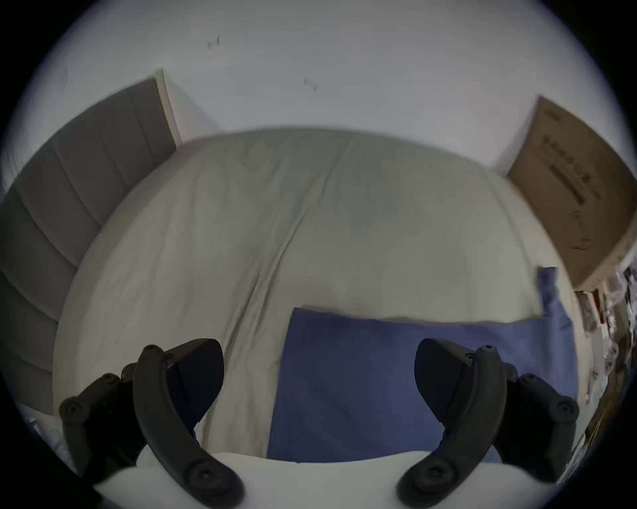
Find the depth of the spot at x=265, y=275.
21.0 cm.
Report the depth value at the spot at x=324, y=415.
12.7 cm.
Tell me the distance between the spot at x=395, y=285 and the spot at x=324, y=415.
15.7 cm.
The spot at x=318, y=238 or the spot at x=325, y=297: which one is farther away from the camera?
The spot at x=318, y=238.
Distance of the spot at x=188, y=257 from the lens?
22.2 cm.
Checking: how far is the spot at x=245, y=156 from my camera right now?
38.6 cm.
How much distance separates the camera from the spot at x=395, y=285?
20.6 cm.
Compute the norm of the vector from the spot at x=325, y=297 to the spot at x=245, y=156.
38.1 cm.
